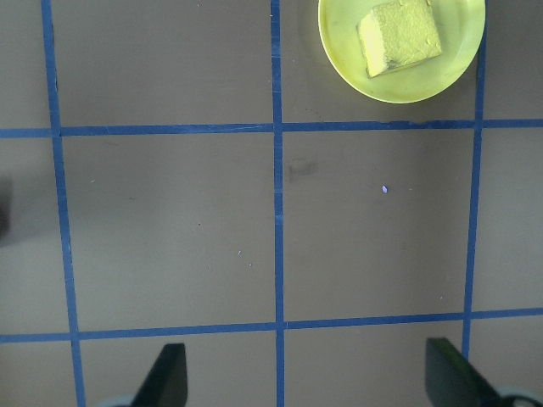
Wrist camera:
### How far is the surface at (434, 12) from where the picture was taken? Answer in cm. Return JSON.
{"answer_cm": 44.2}

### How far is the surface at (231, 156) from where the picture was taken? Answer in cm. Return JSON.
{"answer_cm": 45.1}

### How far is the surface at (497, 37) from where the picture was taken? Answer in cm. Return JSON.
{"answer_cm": 45.3}

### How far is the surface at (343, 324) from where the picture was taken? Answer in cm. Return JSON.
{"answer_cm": 49.3}

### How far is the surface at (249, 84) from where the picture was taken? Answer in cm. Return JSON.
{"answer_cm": 44.0}

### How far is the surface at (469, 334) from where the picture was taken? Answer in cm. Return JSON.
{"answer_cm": 50.8}

